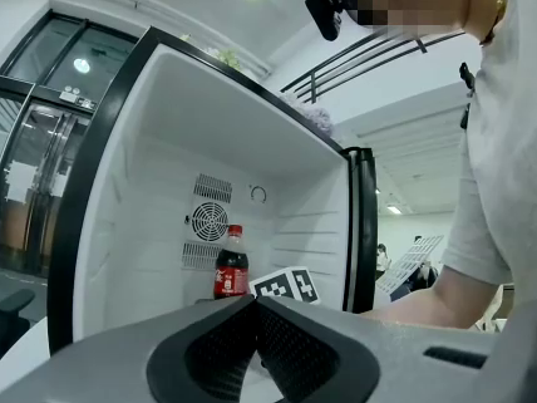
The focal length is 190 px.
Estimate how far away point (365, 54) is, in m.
1.87
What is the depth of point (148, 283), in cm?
30.9
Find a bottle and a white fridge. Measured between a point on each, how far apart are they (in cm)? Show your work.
Bottle: at (228, 265), depth ≈ 32.5 cm
White fridge: at (159, 163), depth ≈ 34.7 cm
Offset across the image ≈ 23.8 cm
Depth offset = 34.7 - 32.5 = 2.2 cm
Straight-line distance = √(offset across the image² + depth offset²) = √(23.8² + 2.2²) = 23.9 cm
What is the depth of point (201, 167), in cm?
40.3
